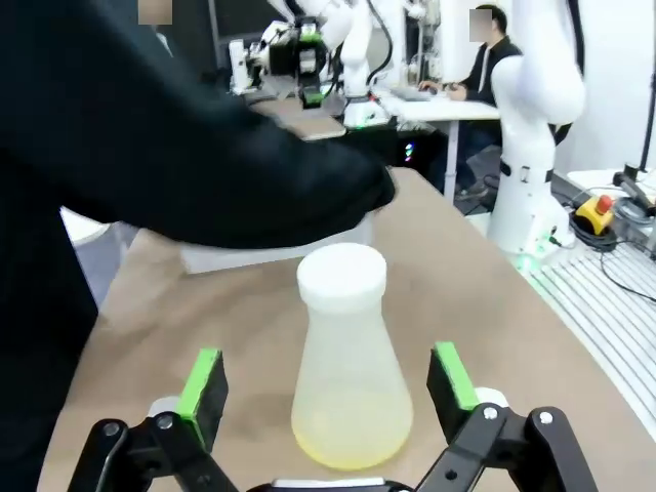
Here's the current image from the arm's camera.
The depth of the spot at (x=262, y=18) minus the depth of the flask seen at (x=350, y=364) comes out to 3.375 meters.
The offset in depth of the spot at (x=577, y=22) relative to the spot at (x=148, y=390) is 0.097 meters.
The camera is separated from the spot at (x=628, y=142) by 1.891 meters.
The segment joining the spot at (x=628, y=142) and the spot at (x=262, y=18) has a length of 3.802 meters.
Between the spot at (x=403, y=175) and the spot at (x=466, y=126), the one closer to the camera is the spot at (x=403, y=175).
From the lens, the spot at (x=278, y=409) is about 0.321 meters away.
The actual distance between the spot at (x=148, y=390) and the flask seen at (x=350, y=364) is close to 0.253 meters.
